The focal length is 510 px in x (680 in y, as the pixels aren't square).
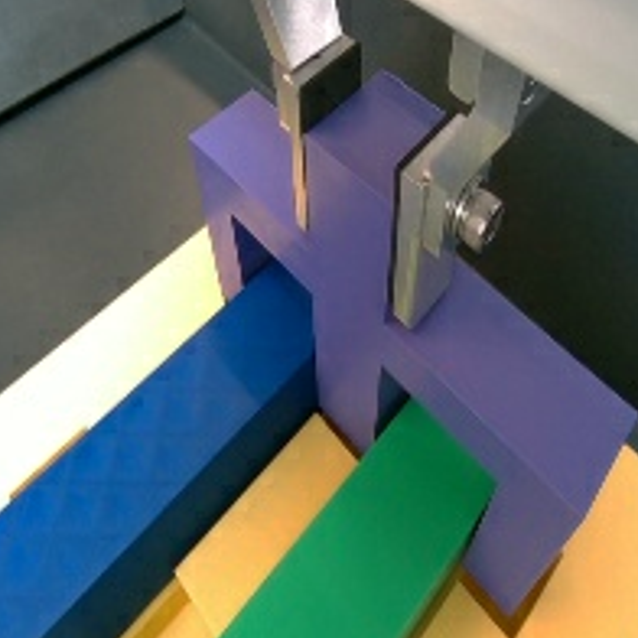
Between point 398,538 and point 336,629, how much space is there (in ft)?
0.091

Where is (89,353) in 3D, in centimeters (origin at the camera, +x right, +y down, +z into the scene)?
(-9.9, 1.1, 22.4)

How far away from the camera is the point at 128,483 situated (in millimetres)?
166

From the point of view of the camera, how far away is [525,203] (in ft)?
0.907

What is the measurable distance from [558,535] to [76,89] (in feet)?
1.368

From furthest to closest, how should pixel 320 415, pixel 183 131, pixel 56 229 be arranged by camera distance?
pixel 183 131
pixel 56 229
pixel 320 415

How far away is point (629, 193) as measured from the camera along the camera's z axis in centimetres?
23.5

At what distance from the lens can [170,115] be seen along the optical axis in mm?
392

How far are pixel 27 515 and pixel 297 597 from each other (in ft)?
0.290

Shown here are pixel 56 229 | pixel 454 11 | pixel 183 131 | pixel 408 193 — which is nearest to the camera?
pixel 454 11

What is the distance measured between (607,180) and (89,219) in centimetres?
30.6

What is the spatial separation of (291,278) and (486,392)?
0.311 feet

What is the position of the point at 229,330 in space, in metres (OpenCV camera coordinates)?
(-0.033, 0.003, 0.193)

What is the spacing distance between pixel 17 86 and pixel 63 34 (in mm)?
47

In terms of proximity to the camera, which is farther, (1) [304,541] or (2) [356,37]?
(2) [356,37]

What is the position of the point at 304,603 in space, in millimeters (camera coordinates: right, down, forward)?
(-4, 62, 145)

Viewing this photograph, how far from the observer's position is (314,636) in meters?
0.140

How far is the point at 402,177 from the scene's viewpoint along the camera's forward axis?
11.3 centimetres

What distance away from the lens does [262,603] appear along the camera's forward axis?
0.477 ft

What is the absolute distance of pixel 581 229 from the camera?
0.258 metres

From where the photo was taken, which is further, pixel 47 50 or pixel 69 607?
pixel 47 50

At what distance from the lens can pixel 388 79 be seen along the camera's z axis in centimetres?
14.6
